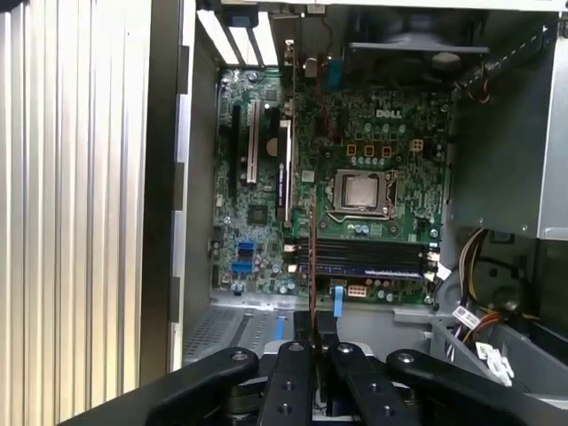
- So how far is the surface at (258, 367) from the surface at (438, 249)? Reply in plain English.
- 29.8 cm or so.
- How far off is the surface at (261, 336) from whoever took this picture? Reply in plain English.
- About 31.9 cm from the camera.
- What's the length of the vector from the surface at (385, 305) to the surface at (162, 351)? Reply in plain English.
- It's about 25.1 cm.
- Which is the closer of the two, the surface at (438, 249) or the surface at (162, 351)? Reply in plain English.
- It's the surface at (162, 351).
